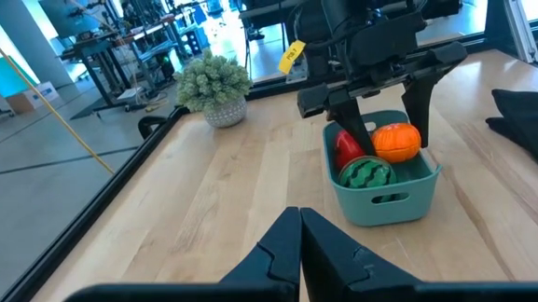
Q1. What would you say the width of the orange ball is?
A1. about 4.6 cm

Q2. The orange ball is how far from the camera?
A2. about 31.9 cm

